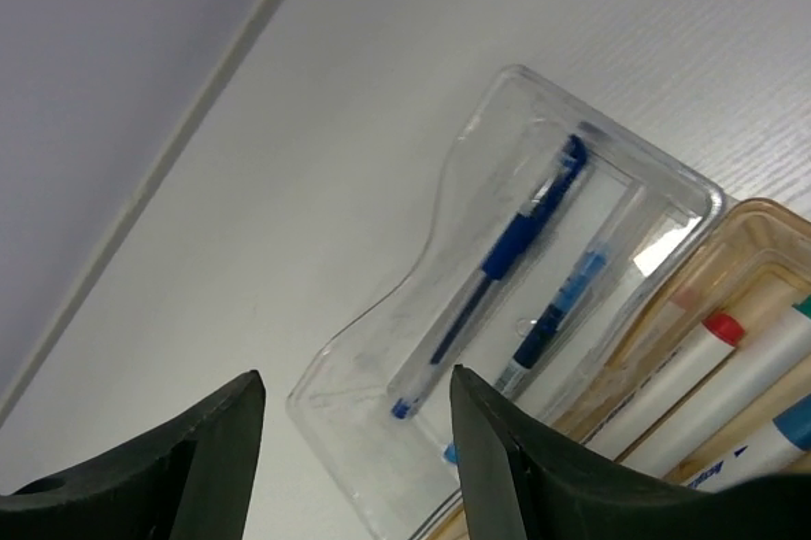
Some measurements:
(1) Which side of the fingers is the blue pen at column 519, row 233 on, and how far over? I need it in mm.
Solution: 68 mm right
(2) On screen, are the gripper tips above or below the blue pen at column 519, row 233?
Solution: below
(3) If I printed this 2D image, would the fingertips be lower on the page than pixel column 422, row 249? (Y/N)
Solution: Y
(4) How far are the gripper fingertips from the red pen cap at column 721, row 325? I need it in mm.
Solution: approximately 123 mm
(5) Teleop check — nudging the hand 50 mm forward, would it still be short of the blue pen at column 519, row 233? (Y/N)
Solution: Y
